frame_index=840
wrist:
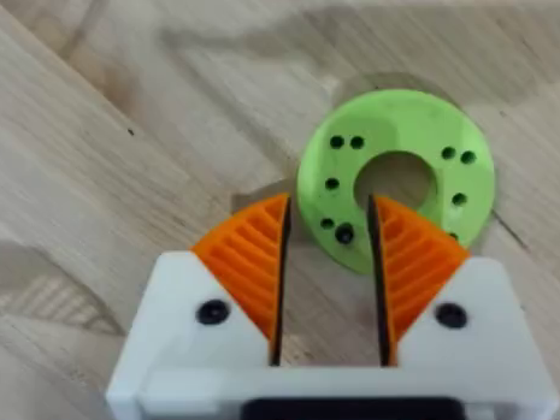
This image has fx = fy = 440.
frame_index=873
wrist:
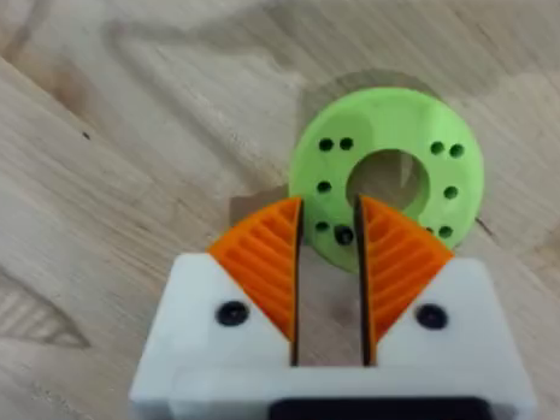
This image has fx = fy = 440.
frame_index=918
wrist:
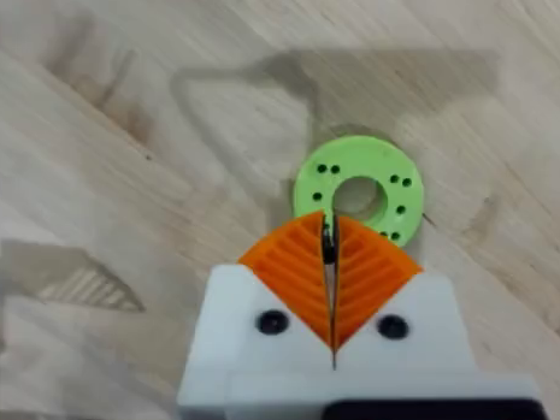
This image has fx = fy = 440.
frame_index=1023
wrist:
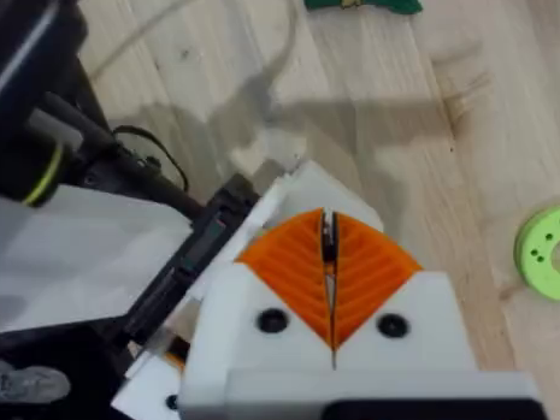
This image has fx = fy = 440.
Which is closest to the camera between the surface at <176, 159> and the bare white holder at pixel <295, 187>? That would be the bare white holder at pixel <295, 187>.
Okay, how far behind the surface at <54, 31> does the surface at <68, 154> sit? 2.3 cm, approximately.
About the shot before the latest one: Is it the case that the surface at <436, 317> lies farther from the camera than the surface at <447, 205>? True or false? False.
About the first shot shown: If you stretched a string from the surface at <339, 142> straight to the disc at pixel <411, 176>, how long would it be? Around 3.9 cm.
